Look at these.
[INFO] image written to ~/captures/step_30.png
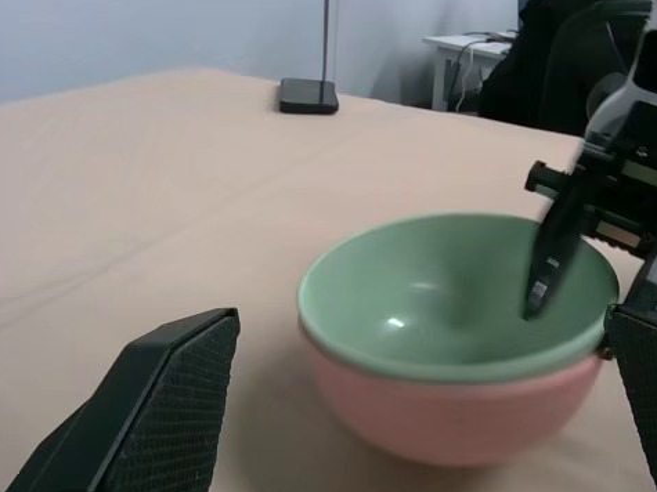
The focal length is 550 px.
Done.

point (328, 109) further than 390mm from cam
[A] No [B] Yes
[B] Yes
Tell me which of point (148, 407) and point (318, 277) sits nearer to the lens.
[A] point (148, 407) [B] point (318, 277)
[A] point (148, 407)
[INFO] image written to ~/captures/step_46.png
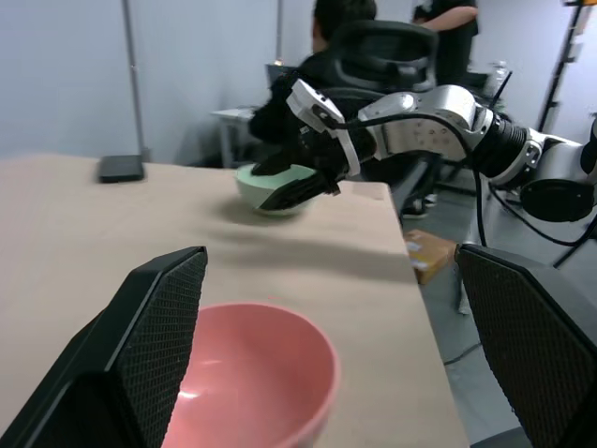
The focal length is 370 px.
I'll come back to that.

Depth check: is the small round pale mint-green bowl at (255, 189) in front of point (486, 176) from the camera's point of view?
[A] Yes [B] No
[B] No
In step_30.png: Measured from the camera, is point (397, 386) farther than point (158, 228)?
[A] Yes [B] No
[B] No
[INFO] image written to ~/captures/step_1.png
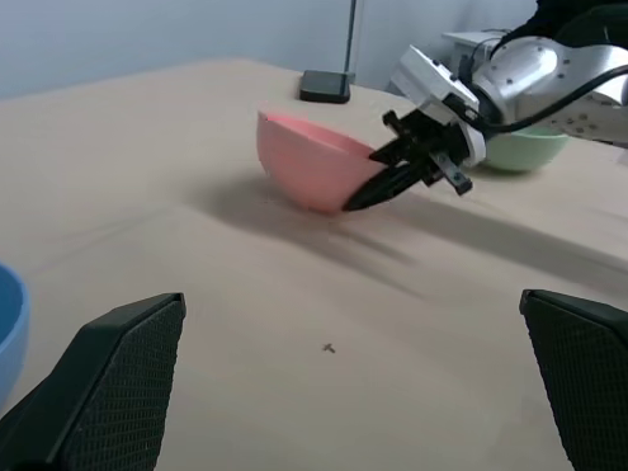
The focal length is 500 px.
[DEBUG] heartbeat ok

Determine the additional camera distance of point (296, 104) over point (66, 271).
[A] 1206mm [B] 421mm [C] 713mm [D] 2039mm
[B] 421mm
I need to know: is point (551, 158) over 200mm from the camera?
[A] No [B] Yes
[B] Yes
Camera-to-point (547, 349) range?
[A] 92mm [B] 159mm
[A] 92mm
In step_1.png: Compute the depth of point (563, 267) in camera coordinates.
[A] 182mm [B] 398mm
[B] 398mm
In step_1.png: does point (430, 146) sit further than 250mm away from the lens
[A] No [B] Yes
[B] Yes
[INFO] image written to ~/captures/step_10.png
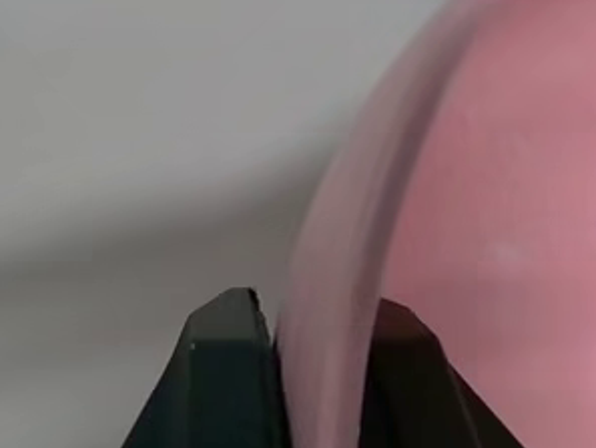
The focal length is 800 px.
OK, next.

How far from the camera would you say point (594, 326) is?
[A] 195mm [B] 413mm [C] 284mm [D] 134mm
[D] 134mm
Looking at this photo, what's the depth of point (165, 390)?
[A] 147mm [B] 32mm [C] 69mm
[C] 69mm
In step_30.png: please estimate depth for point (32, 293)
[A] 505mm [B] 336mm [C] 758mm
[B] 336mm
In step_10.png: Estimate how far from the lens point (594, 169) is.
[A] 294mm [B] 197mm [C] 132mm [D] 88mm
[C] 132mm
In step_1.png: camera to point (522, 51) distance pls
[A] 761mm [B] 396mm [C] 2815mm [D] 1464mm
[B] 396mm
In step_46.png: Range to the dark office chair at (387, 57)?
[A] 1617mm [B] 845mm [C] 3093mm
[B] 845mm
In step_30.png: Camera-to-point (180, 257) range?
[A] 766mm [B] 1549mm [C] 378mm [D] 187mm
[C] 378mm
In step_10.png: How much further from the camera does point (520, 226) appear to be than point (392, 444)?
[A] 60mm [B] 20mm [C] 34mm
[A] 60mm
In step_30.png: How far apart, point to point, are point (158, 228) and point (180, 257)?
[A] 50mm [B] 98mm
[A] 50mm
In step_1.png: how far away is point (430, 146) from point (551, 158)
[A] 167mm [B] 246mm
[B] 246mm
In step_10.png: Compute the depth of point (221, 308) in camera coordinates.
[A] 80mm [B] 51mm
[A] 80mm
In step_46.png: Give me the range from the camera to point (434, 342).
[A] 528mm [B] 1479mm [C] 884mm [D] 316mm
[D] 316mm
